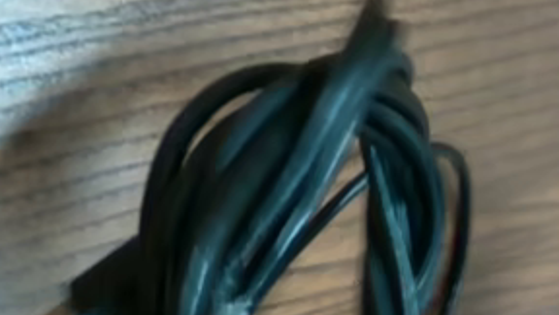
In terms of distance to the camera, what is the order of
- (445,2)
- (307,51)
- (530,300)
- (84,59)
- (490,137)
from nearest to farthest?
(84,59) → (307,51) → (445,2) → (490,137) → (530,300)

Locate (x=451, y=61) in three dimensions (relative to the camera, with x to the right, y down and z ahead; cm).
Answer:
(6.4, -3.7, 24.9)

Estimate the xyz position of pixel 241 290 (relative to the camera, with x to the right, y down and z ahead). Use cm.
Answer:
(-0.6, 2.0, 9.4)

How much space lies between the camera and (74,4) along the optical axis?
0.513 feet

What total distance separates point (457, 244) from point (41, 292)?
6.48 inches

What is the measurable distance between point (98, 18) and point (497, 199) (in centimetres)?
18.6

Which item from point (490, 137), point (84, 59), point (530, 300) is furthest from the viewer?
point (530, 300)

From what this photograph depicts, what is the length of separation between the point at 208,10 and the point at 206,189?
98mm

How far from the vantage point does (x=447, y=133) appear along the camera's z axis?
9.91 inches

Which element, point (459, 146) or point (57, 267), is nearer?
point (57, 267)

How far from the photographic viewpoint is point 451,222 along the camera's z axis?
258 millimetres

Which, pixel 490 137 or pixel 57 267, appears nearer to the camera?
pixel 57 267

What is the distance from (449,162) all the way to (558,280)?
0.325ft

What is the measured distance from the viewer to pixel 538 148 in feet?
0.949

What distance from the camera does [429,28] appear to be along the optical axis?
239mm

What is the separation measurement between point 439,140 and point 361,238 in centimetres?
5.0

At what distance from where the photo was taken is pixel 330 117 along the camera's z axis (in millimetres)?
104

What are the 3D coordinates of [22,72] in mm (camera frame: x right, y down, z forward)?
(-65, -21, 150)

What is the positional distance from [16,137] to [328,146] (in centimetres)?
8.8

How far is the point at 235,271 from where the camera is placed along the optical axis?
94 mm

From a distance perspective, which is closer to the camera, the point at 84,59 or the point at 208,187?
the point at 208,187

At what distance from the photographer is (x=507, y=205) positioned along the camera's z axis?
28.0 centimetres

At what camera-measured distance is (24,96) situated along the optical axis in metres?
0.151
